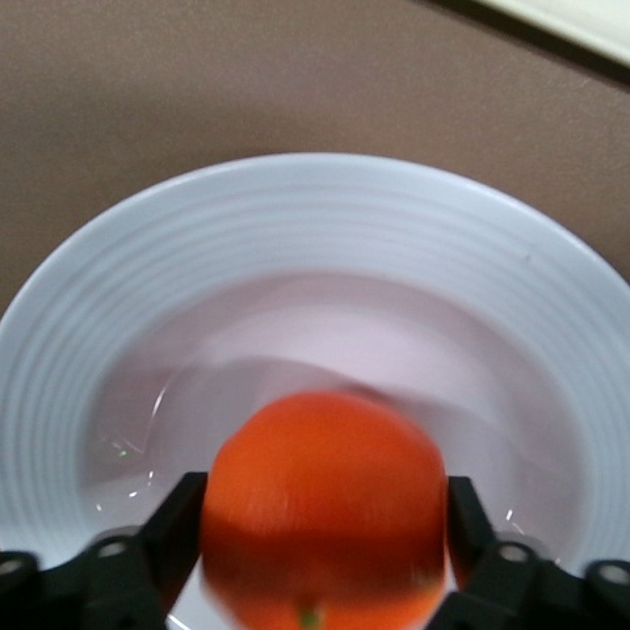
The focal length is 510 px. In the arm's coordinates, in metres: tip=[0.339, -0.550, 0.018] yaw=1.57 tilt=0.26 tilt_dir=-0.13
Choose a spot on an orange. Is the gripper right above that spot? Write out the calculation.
Orange: at (324, 511)
Spot straight below the gripper: (332, 473)
Offset right in the image ≈ 0.004 m
Offset up in the image ≈ 0.031 m (as if seen from straight overhead; perspective puts the point's pixel below the landing spot)
Image right, in the arm's axes = (cos(yaw), sin(yaw)) = (cos(1.57), sin(1.57)) = (0.001, 1.000)
Image up, in the arm's axes = (-sin(yaw), cos(yaw)) = (-1.000, 0.001)
Move = offset right × image right + offset up × image up = 0.004 × (0.001, 1.000) + 0.031 × (-1.000, 0.001) = (-0.031, 0.004) m
New position = tip + move = (0.339, -0.550) + (-0.031, 0.004) = (0.308, -0.546) m
Length of the move = √((-0.031)² + 0.004²) = 0.031 m
Lined up (within 0.02 m)? 0.031 ≥ 0.02, so no
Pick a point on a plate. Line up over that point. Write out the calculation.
Plate: at (246, 282)
Spot straight below the gripper: (332, 473)
Offset right in the image ≈ -0.020 m
Offset up in the image ≈ 0.076 m
Image right, in the arm's axes = (cos(yaw), sin(yaw)) = (cos(1.57), sin(1.57)) = (0.001, 1.000)
Image up, in the arm's axes = (-sin(yaw), cos(yaw)) = (-1.000, 0.001)
Move = offset right × image right + offset up × image up = -0.020 × (0.001, 1.000) + 0.076 × (-1.000, 0.001) = (-0.076, -0.020) m
New position = tip + move = (0.339, -0.550) + (-0.076, -0.020) = (0.263, -0.570) m
Length of the move = √((-0.076)² + (-0.020)²) = 0.079 m
Lined up before the move (within 0.02 m)? 0.079 ≥ 0.02, so no
